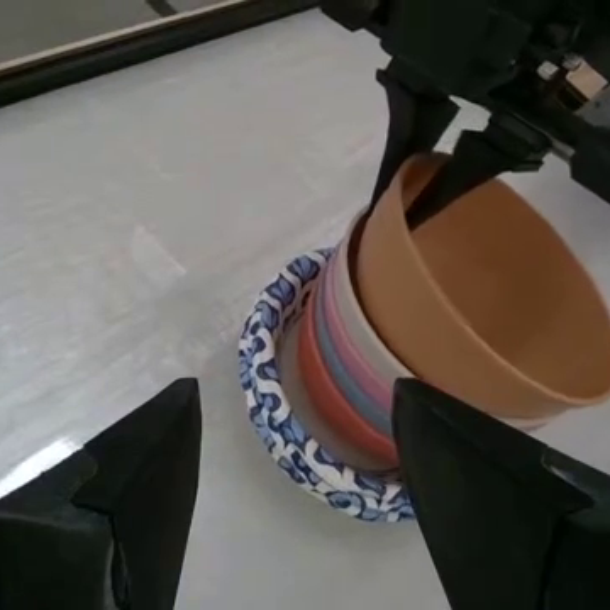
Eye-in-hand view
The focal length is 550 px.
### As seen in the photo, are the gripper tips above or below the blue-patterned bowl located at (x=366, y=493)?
above

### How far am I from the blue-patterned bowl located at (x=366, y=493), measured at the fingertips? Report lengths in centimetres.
15.6 cm

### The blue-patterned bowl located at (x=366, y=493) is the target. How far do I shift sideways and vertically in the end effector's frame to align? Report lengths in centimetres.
4.4 cm right / 10.6 cm down

